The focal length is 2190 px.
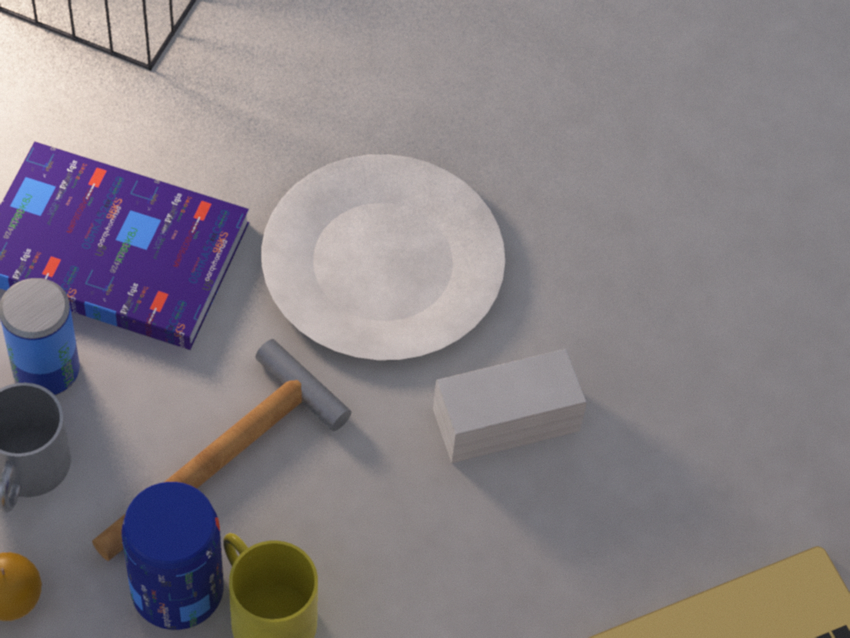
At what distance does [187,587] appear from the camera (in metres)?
1.95

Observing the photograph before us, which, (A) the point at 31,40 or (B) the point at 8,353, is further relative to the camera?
(A) the point at 31,40

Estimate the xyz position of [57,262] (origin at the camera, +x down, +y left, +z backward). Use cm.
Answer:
(-5.6, 36.9, -220.1)

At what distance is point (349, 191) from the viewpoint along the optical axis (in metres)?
2.28

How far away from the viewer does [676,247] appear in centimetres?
227.9

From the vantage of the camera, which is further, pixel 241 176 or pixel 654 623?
pixel 241 176

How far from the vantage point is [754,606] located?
2062 mm

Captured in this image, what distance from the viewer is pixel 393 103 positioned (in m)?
2.36

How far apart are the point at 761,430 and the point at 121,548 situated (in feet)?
2.09

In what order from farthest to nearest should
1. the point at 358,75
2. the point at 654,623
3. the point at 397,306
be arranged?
1. the point at 358,75
2. the point at 397,306
3. the point at 654,623

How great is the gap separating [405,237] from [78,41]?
0.43 meters

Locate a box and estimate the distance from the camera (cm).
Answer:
(509, 405), 210.3 cm

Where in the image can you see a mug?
(31, 443)

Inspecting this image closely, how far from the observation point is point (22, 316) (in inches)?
80.92

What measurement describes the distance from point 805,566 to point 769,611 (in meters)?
0.06

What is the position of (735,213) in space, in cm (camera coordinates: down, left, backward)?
(-11.1, -32.6, -230.5)

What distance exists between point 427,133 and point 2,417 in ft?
1.83

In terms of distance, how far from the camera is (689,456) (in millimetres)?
2154

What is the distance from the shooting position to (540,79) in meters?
2.38
